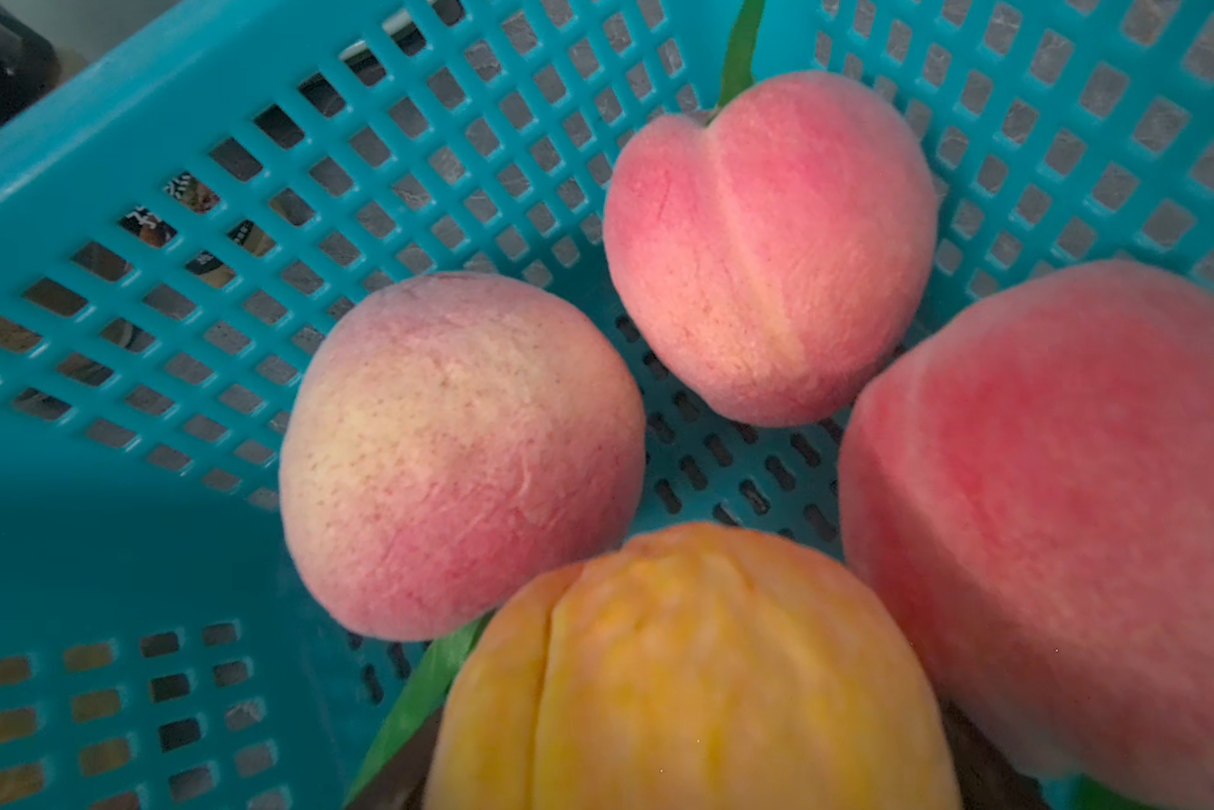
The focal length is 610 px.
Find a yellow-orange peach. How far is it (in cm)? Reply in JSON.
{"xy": [690, 700], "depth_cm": 6.4}
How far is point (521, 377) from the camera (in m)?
0.118
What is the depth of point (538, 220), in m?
0.193
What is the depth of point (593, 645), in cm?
6.9
